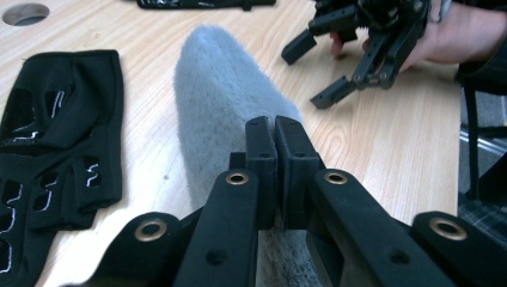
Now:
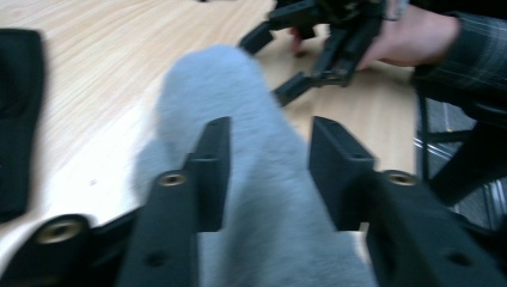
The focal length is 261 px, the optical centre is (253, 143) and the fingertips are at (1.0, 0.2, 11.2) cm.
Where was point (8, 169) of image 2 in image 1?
[106, 166]
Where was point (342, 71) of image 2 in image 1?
[384, 74]
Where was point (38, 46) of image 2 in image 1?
[117, 62]
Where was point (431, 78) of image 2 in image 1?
[479, 75]
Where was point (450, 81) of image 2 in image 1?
[500, 78]
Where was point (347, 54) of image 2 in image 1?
[388, 58]
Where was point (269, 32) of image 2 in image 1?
[310, 39]
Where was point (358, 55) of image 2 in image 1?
[400, 59]
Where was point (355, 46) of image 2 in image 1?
[397, 50]
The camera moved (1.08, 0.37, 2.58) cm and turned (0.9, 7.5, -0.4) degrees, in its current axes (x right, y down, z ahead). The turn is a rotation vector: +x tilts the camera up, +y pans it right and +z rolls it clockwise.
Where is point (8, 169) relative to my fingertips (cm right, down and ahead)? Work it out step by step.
In image 1: (106, 166)
Lens distortion: small
Corrected for the turn = (106, 166) rotated by (-0.9, -7.5, 0.4) degrees = (57, 171)
Disparity in x = 57 − 8 = 49 px
Pixels from centre = 57 − 253 = -196 px
Depth = (focal length × move right − pixels from centre × move ahead) / disparity = (261 × 1.08 − (-196) × 2.58) / 49 = (281.88 − (-505.68)) / 49 = 787.56 / 49 = 16.1 cm
Right of the camera ≈ -15.3 cm
Down from the camera ≈ 1.6 cm
From the fingertips = (right, down, depth) − fingertips = (-15.3, 1.6, 16.1) − (1.0, 0.2, 11.2) = (-16.3, 1.4, 4.9) cm
Between the fingers? no
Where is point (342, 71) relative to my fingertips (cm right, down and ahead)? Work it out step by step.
In image 1: (384, 74)
Lens distortion: small
Corrected for the turn = (384, 74) rotated by (-0.9, -7.5, 0.4) degrees = (344, 83)
Disparity in y = 83 − 71 = 12 px
Pixels from centre = 83 − 143 = -60 px
Depth = (focal length × move down − pixels from centre × move ahead) / disparity = (261 × 0.37 − (-60) × 2.58) / 12 = (96.57 − (-154.8)) / 12 = 251.37 / 12 = 20.9 cm
Right of the camera = (x − centre x) × depth / focal length = (342 − 253) × 20.9 / 261 = 7.1 cm
Down from the camera = (y − centre y) × depth / focal length = (71 − 143) × 20.9 / 261 = -5.8 cm
From the fingertips = (right, down, depth) − fingertips = (7.1, -5.8, 20.9) − (1.0, 0.2, 11.2) = (6.1, -6.0, 9.7) cm
Between the fingers? no
